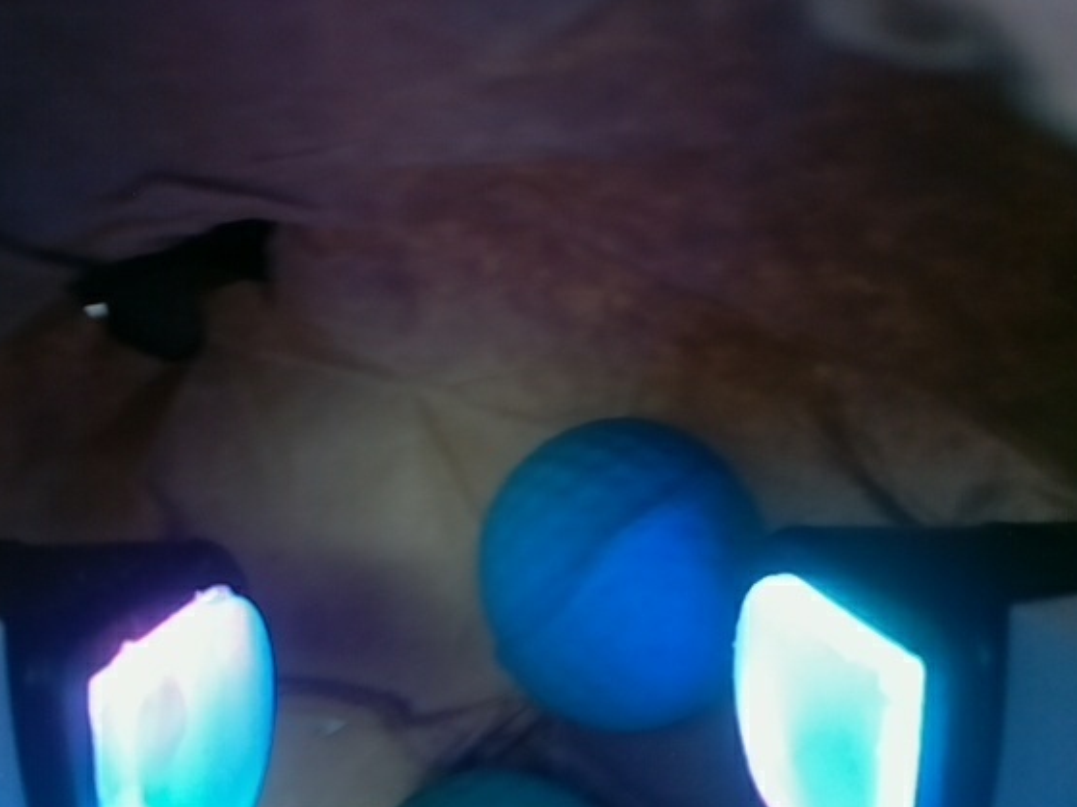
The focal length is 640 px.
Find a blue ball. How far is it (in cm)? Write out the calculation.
Location: (619, 571)
Edges: (573, 720), (650, 421)
Apparent span = √((650 - 573)² + (720 - 421)²) = 309 px
Real span ≈ 3.9 cm
Depth = focal length · real span / apparent span = 640 · 3.9 / 309 = 8.1 cm
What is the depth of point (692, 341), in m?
0.106
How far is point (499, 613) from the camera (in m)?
0.080
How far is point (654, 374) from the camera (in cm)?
11.0
